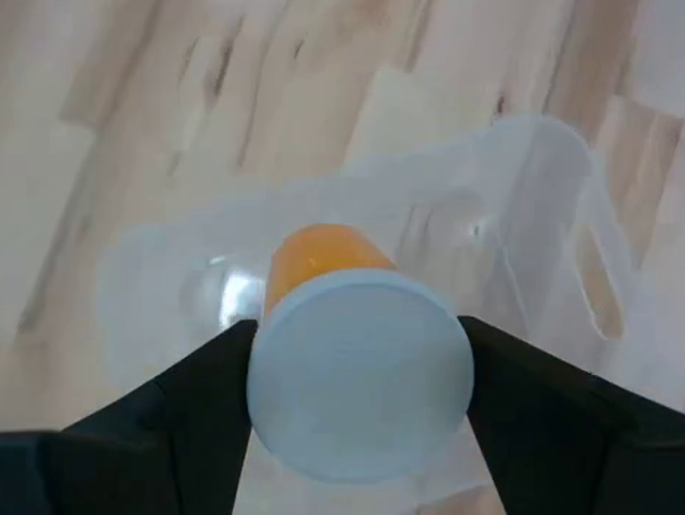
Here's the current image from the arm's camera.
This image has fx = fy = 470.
| Euclidean distance to the white cap from fingertips | 2.2 cm |
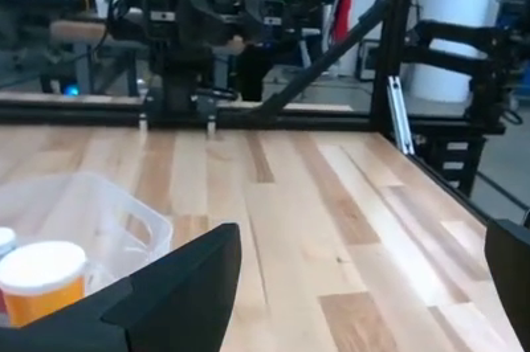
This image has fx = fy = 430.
| Euclidean distance to the round white cap seen at <43, 266> from fingertips | 22.3 cm |
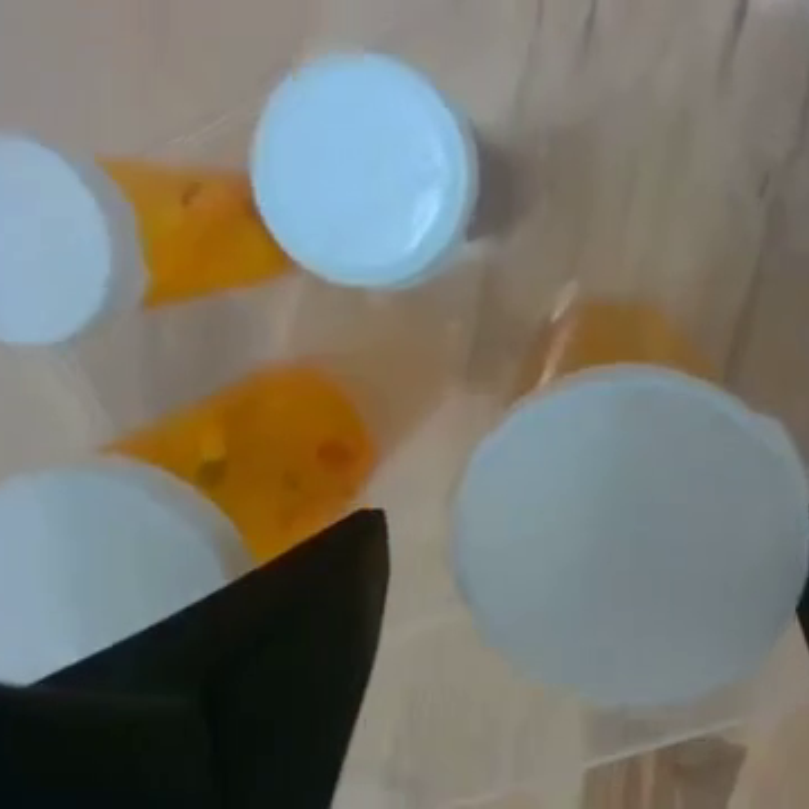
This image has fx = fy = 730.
| Euclidean distance to the pale round cap seen at <30, 228> from fingertips | 8.2 cm |
